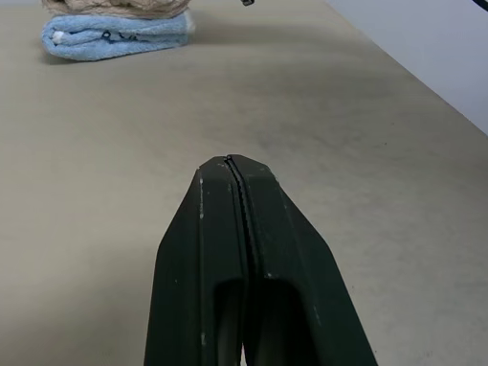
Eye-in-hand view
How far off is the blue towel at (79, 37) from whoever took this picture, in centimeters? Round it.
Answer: Around 36 cm
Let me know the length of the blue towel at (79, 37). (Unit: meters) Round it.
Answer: Around 0.14 m
